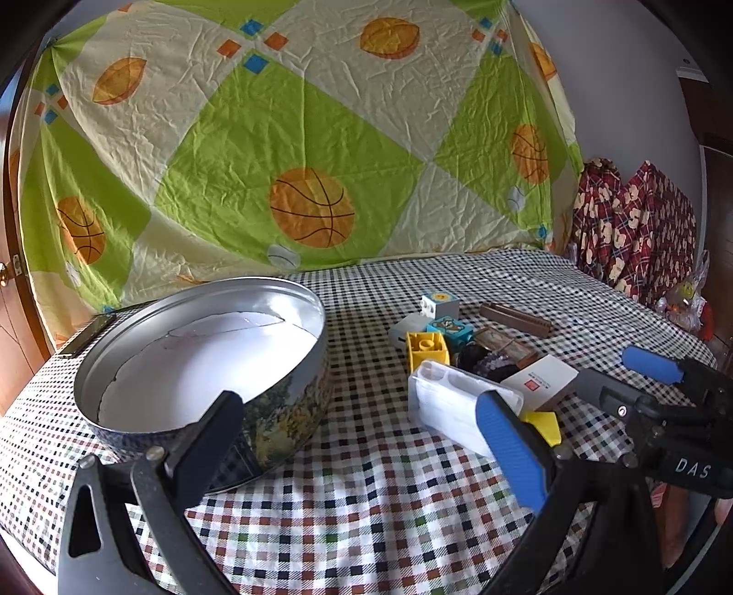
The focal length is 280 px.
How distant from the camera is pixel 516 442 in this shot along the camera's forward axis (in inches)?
2.88

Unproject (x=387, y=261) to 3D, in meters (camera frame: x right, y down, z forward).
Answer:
(0.061, -0.109, 0.581)

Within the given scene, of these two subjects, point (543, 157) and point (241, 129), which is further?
point (543, 157)

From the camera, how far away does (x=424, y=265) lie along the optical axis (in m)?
0.559

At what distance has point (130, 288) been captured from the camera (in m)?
0.442

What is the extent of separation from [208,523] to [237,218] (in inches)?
18.69

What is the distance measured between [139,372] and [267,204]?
35.1cm

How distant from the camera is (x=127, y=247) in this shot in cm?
41.5

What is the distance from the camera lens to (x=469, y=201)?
0.552m

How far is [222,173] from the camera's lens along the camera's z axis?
0.413 meters

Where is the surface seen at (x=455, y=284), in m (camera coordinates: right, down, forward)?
(0.168, -0.050, 0.464)

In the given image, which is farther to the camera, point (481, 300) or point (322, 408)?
point (481, 300)

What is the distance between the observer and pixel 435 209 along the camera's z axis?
0.546 meters

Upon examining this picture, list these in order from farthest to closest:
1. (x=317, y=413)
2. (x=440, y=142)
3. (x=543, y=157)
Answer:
(x=543, y=157), (x=440, y=142), (x=317, y=413)

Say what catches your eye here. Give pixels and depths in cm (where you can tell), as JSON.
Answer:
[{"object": "clear plastic case", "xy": [454, 408]}, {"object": "basketball-print sheet", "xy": [312, 137], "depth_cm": 42.6}, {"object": "open round cookie tin", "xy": [206, 366], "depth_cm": 27.6}]

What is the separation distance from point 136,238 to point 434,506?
2.059 ft

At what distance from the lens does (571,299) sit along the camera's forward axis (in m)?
0.381

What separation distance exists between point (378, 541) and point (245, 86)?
0.619m
